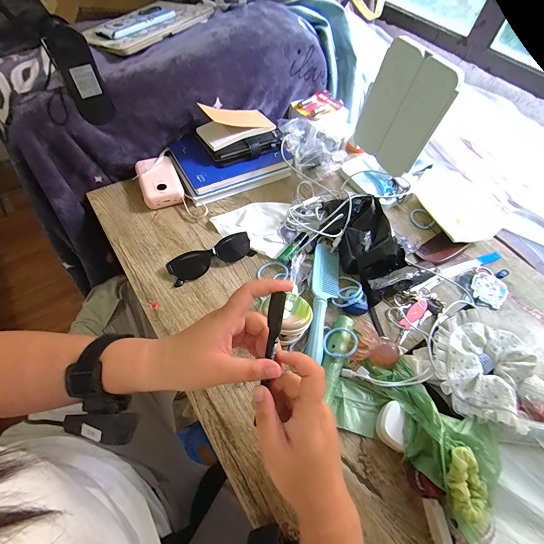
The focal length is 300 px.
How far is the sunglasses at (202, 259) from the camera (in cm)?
48.1
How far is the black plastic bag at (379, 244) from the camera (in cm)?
49.0
